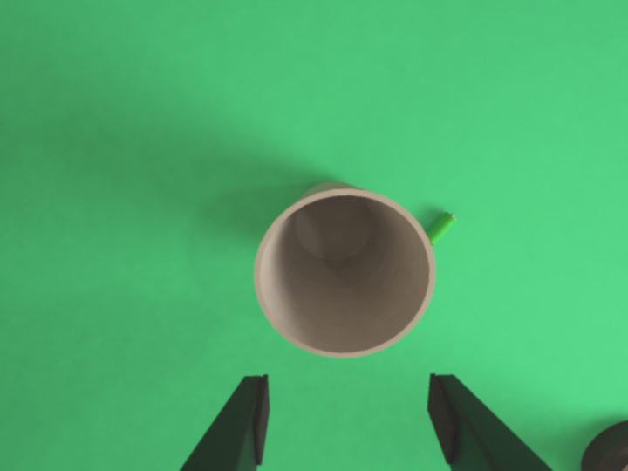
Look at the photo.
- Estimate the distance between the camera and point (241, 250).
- About 31.8 centimeters.
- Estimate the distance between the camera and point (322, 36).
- About 27.6 centimeters.
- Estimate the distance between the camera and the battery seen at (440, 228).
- About 30.3 centimeters.
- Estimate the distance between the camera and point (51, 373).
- About 34.8 centimeters.
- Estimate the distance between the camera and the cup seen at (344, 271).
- About 29.9 centimeters.
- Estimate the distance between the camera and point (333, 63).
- About 28.1 centimeters.
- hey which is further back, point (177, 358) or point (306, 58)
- The more distant is point (177, 358).
